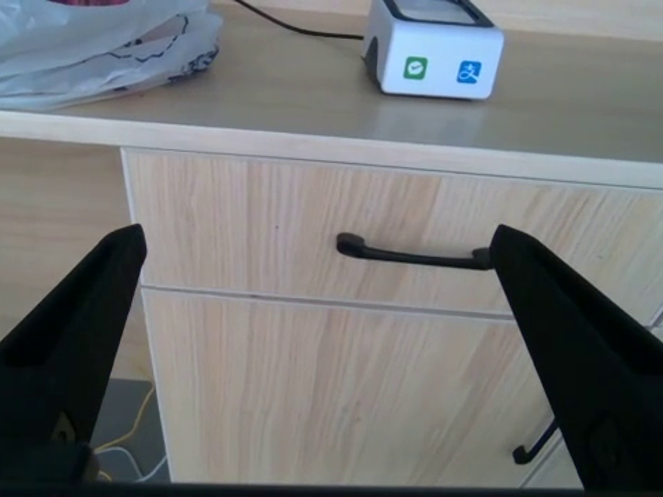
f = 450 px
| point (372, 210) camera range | 34.4 centimetres |
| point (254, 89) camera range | 36.8 centimetres |
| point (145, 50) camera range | 30.4 centimetres |
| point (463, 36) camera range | 36.5 centimetres |
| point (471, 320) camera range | 42.0 centimetres |
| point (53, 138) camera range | 29.6 centimetres |
